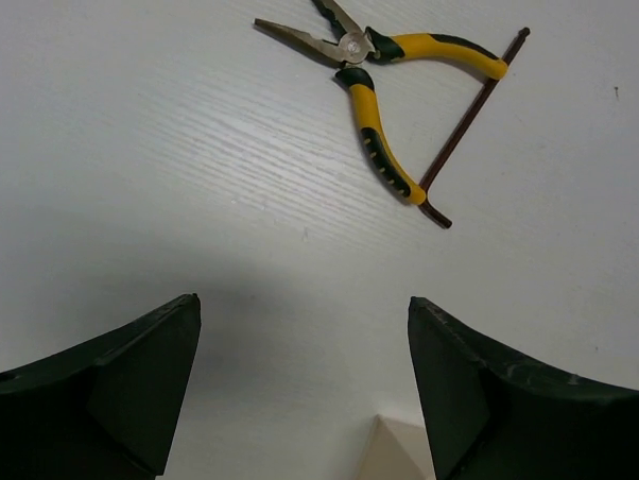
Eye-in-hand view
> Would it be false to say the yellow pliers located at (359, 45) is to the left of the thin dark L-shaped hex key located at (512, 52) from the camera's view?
no
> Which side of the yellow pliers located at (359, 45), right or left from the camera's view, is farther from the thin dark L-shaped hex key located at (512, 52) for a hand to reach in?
left
